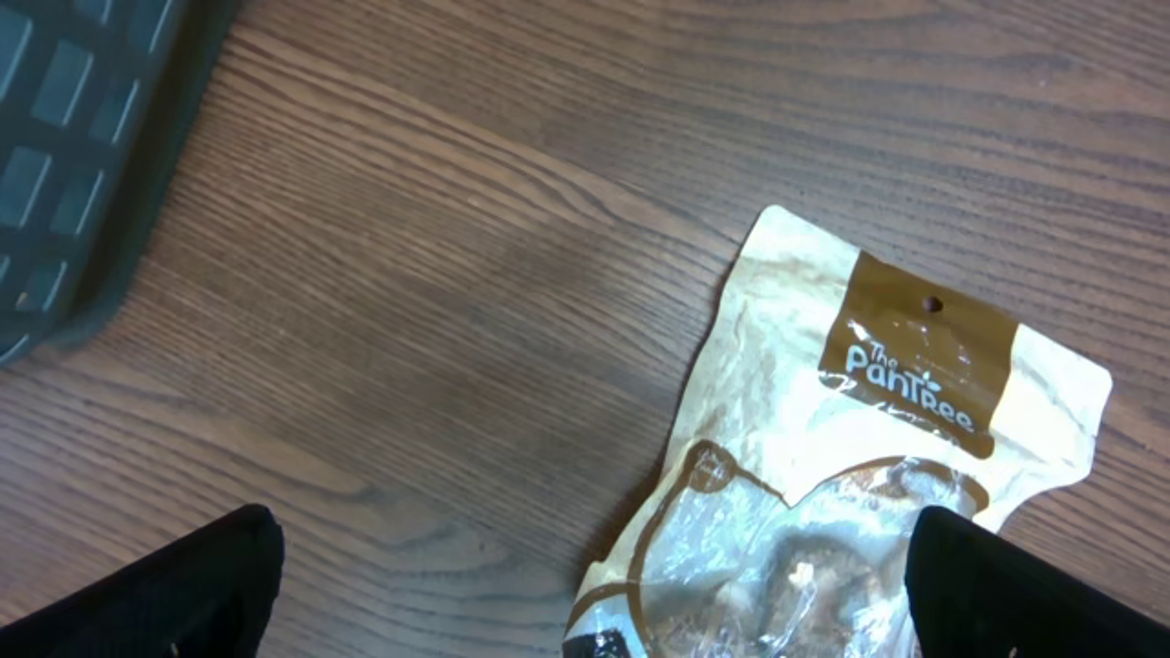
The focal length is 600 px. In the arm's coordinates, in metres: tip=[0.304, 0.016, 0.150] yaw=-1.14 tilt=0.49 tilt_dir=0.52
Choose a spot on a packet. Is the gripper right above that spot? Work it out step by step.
Packet: pixel (883, 403)
Going straight down, the gripper lands at: (599, 423)
Gap right in the image: about 0.105 m
Gap up in the image: about 0.013 m
Image right, in the arm's axes = (cos(yaw), sin(yaw)) = (cos(-1.14), sin(-1.14)) = (0.418, -0.909)
Image up, in the arm's axes = (-sin(yaw), cos(yaw)) = (0.909, 0.418)
Move = gap right * image right + gap up * image up = 0.105 * (0.418, -0.909) + 0.013 * (0.909, 0.418) = (0.056, -0.090) m
Goal = tip + move = (0.304, 0.016) + (0.056, -0.090) = (0.360, -0.074) m
Length of the move = sqrt(0.056^2 + (-0.090)^2) = 0.106 m
Lined up (within 0.02 m)? 0.106 >= 0.02, so no
